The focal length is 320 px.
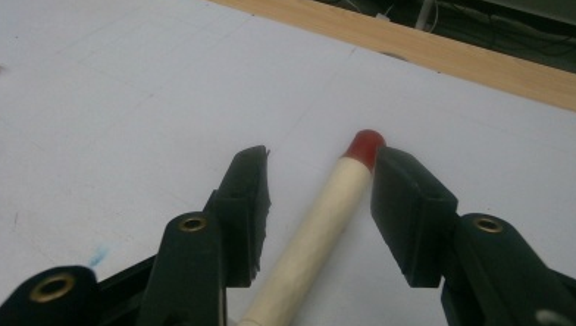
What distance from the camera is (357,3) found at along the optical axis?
1.67m

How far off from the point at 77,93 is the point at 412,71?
0.29 metres

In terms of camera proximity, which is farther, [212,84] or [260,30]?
[260,30]

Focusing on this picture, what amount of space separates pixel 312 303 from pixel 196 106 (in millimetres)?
172

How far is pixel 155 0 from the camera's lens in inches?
14.28

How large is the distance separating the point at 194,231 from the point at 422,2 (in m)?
1.66

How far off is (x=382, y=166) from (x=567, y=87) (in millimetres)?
324

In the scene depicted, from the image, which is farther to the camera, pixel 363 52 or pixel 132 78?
pixel 363 52

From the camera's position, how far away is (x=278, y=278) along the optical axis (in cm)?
15.5

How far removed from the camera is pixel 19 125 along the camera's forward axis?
9.52 inches

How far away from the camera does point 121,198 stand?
203mm

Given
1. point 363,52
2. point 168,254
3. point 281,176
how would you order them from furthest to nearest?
point 363,52, point 281,176, point 168,254

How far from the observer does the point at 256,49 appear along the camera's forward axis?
0.30 m

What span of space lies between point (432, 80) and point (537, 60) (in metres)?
1.55

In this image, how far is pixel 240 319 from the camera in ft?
0.53

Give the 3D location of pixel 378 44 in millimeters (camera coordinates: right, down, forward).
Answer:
(98, -128, 341)

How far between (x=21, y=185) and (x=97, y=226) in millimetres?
66

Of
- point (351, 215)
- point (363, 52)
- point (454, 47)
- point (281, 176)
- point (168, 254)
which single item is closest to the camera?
point (168, 254)

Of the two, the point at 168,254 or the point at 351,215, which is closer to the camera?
the point at 168,254

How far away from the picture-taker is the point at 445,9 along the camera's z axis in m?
1.54

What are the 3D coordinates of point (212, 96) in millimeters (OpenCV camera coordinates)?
(-62, -55, 264)

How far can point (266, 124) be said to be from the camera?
0.802 feet

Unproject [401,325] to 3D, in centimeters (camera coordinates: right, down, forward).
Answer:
(5.8, 8.2, 15.9)
